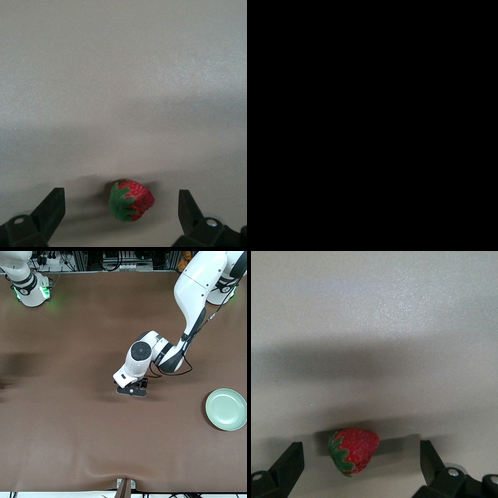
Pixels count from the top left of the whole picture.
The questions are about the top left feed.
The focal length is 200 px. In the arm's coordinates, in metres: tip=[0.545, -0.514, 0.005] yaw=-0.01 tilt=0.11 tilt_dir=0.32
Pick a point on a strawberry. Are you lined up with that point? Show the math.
Strawberry: pixel (130, 200)
Spot straight below the gripper: (121, 201)
Offset right in the image ≈ 0.006 m
Offset up in the image ≈ 0.007 m
Image right, in the arm's axes = (cos(yaw), sin(yaw)) = (cos(-0.01), sin(-0.01)) = (1.000, -0.010)
Image up, in the arm's axes = (-sin(yaw), cos(yaw)) = (0.010, 1.000)
Move = offset right * image right + offset up * image up = 0.006 * (1.000, -0.010) + 0.007 * (0.010, 1.000) = (0.006, 0.007) m
New position = tip + move = (0.545, -0.514) + (0.006, 0.007) = (0.551, -0.507) m
Length of the move = sqrt(0.006^2 + 0.007^2) = 0.009 m
Lined up (within 0.02 m)? 0.009 < 0.02, so yes
